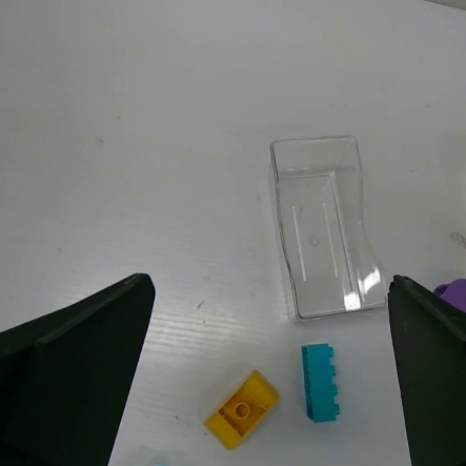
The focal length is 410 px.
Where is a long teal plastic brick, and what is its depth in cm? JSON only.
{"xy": [317, 356], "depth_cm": 35.4}
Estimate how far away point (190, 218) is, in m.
0.405
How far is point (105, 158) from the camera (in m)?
0.412
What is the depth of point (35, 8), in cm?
45.2
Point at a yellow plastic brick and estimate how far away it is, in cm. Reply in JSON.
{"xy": [247, 406], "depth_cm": 34.2}
